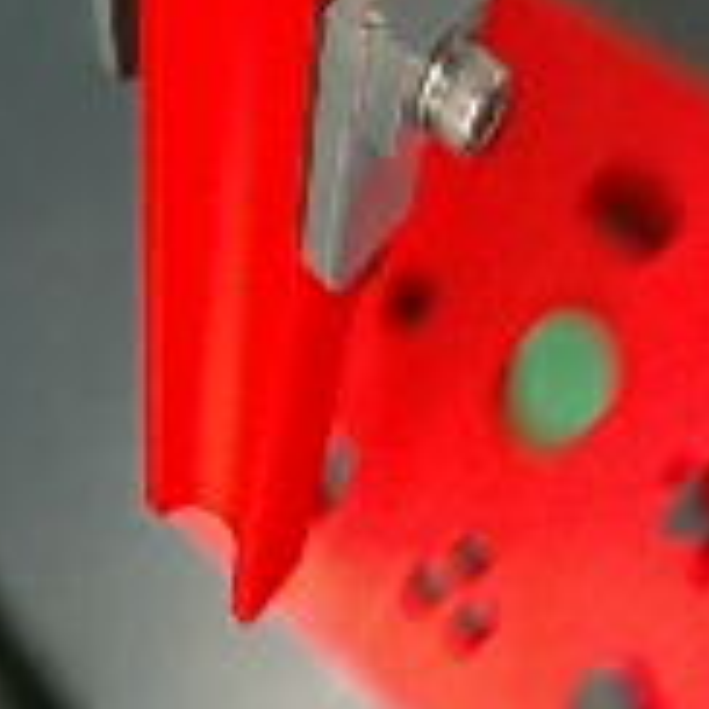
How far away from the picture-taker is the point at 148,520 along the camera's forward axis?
0.443m

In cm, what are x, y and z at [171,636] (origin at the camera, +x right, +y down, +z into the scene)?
(-8.9, 10.2, 43.5)

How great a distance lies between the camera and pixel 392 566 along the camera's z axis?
1.254ft

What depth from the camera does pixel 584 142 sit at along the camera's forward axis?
39.8 cm

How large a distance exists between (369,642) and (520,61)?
0.196 m

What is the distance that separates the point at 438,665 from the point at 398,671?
1.6 centimetres

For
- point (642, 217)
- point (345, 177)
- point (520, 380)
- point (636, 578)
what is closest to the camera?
point (345, 177)

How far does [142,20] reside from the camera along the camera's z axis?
5.68 inches

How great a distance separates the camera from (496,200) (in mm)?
398

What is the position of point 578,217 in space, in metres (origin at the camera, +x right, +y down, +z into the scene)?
(0.091, -0.043, 0.394)

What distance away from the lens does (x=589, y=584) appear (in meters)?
0.376

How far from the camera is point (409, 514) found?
1.261 feet

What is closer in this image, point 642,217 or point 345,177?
point 345,177

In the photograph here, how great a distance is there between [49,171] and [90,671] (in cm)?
19.8

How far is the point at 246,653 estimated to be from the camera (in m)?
0.431

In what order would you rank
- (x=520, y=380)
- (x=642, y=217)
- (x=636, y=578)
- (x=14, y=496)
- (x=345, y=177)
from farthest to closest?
1. (x=14, y=496)
2. (x=642, y=217)
3. (x=636, y=578)
4. (x=520, y=380)
5. (x=345, y=177)

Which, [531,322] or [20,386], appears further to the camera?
[20,386]

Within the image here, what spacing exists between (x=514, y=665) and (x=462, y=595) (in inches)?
1.08

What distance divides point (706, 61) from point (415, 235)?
0.520 feet

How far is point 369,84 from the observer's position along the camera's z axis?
10.9cm

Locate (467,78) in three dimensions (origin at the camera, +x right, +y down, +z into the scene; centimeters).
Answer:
(1.3, -2.4, 10.7)

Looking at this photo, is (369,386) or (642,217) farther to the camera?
(642,217)

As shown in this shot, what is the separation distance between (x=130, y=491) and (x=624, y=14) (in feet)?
0.971
